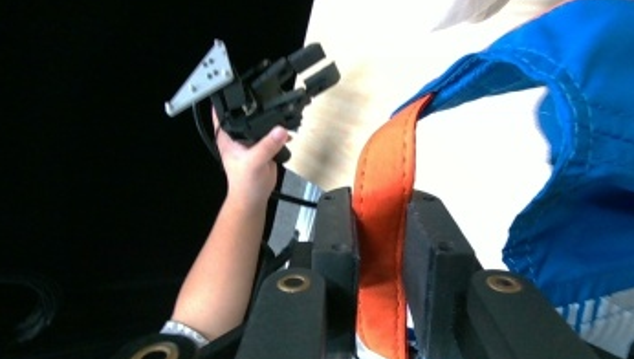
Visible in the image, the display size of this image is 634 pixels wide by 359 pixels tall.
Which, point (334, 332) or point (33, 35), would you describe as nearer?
point (334, 332)

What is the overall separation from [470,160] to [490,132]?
3.1cm

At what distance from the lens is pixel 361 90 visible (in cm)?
49.6

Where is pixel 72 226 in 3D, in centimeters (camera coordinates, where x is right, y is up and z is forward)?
(-64.8, -12.5, 109.0)

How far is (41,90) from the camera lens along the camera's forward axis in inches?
36.66

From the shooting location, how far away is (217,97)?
16.31 inches

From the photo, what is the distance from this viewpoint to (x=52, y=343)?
1222mm

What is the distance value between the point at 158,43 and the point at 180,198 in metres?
0.438

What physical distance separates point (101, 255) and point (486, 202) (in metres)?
1.144

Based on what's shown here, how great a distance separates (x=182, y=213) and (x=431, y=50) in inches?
39.48

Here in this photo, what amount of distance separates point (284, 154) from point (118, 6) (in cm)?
70.6

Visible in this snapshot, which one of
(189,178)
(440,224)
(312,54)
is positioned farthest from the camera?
(189,178)

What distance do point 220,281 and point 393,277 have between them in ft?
1.448

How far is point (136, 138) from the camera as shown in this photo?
107.2cm

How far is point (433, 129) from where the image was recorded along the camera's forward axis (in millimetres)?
406

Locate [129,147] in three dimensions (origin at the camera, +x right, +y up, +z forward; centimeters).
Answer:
(-48.8, 8.3, 107.2)

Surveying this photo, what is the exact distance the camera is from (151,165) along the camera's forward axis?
112.0cm

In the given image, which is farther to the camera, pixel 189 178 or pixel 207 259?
pixel 189 178

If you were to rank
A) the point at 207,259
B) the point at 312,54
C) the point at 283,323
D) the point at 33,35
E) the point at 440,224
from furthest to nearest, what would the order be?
1. the point at 33,35
2. the point at 207,259
3. the point at 312,54
4. the point at 440,224
5. the point at 283,323

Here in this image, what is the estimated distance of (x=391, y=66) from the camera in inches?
18.03

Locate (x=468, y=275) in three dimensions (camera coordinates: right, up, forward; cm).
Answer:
(2.9, -1.9, 7.5)

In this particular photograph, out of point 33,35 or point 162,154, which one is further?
point 162,154

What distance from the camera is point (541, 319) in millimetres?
58
